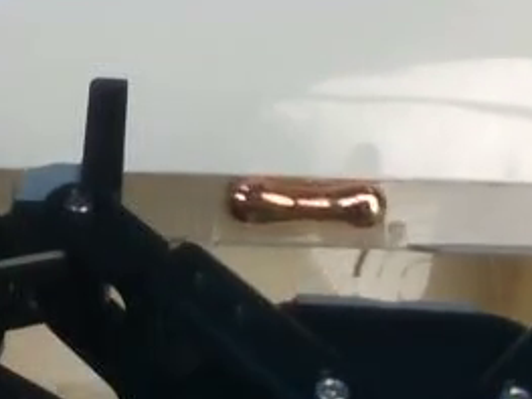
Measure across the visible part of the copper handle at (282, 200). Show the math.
Physical size: about 4.4 cm
Endpoints: (227, 198), (384, 205)
Size in pixels = sqrt((384 - 227)^2 + (205 - 198)^2) = 157 px
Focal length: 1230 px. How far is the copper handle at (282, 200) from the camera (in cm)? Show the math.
Depth = focal length * physical size / size in pixels = 1230 * 4.4 / 157 = 34.5 cm
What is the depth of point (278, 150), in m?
0.339
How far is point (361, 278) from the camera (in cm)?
59.8
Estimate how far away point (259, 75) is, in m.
0.343
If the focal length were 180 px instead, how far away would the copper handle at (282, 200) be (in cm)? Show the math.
Depth = focal length * physical size / size in pixels = 180 * 4.4 / 157 = 5.0 cm
